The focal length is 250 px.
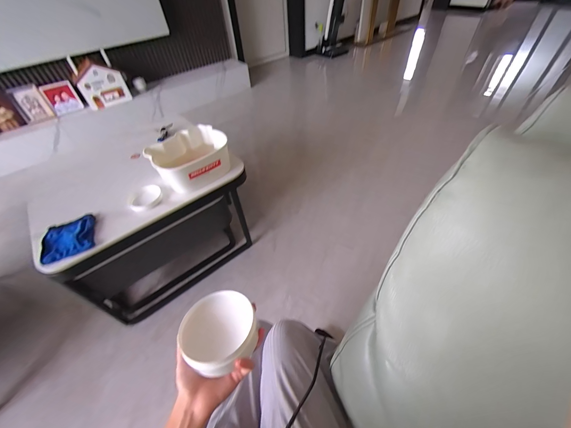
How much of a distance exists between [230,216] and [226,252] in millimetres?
196

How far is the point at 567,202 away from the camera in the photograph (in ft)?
0.730

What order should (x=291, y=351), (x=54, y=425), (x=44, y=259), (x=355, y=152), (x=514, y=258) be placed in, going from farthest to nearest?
(x=355, y=152), (x=54, y=425), (x=44, y=259), (x=291, y=351), (x=514, y=258)

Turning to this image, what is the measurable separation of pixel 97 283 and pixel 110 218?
219mm

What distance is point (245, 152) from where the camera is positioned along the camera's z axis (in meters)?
2.105

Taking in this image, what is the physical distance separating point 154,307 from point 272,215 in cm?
67.8

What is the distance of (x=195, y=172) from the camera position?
82.9cm

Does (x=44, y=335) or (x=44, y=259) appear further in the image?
(x=44, y=335)

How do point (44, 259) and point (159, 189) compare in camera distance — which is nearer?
point (44, 259)

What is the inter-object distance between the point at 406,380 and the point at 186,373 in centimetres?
28.7

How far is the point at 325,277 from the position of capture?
1087 mm

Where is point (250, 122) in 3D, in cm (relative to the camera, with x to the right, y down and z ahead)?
(-29.4, -77.1, 208.2)

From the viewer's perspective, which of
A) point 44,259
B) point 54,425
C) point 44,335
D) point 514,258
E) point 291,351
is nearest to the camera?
point 514,258

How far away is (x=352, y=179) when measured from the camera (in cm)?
139.4

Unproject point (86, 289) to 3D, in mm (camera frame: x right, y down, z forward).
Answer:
(-646, 245, 802)

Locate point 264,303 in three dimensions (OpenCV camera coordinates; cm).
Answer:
(-8.6, 36.0, 99.5)

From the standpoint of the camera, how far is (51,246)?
745mm

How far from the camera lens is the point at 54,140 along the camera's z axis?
6.101 ft

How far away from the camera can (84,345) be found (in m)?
0.929

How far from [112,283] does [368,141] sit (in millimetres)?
1700

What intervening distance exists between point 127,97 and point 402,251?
259.4 centimetres

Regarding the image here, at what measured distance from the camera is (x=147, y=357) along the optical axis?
34.32 inches

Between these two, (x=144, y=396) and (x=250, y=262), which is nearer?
(x=144, y=396)
